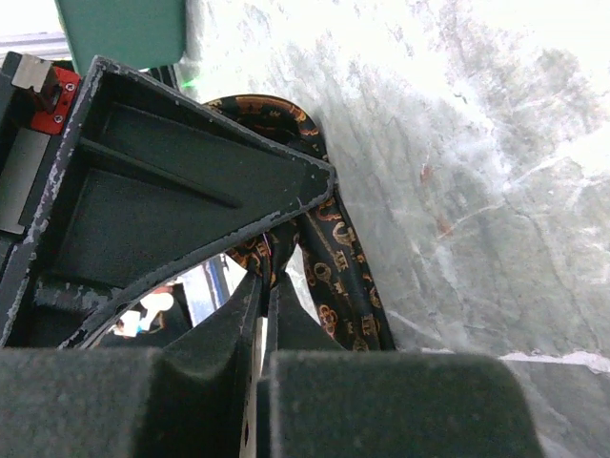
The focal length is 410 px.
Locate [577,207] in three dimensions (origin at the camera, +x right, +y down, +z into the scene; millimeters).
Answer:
(46, -4, 72)

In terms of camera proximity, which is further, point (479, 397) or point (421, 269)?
point (421, 269)

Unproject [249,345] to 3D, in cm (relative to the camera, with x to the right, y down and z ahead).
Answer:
(-1.1, 2.3, 8.1)

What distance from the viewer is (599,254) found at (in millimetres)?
70

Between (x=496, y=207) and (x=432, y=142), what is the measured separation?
0.023 m

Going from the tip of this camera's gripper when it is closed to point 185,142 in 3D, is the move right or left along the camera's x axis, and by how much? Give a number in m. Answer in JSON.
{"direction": "left", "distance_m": 0.024}

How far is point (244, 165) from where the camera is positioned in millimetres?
132

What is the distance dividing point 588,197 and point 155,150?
0.352ft

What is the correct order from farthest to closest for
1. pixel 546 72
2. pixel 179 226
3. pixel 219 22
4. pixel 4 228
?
pixel 219 22 → pixel 179 226 → pixel 4 228 → pixel 546 72

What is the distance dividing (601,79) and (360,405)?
0.063 meters

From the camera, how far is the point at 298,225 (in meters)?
0.150

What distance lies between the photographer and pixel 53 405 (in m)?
0.030

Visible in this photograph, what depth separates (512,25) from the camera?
0.245 feet

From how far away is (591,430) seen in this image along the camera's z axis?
79mm

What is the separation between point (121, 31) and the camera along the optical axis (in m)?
0.289

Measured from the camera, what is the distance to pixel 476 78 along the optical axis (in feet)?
0.277

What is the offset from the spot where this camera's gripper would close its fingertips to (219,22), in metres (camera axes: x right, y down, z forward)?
(-0.036, -0.136, 0.084)

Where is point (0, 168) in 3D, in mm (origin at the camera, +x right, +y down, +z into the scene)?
(-79, -16, 102)

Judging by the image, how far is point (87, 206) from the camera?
11.4cm

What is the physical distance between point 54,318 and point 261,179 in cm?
7.0

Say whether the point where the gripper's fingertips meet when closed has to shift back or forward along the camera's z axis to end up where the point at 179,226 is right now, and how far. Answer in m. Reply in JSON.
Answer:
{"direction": "back", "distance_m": 0.027}

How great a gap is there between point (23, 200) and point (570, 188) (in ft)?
0.404

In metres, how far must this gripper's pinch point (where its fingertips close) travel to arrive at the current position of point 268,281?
0.019

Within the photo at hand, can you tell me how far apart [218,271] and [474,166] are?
349mm

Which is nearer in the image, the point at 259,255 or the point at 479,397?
the point at 479,397

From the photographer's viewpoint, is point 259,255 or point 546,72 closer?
point 546,72

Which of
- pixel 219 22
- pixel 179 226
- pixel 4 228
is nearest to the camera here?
pixel 4 228
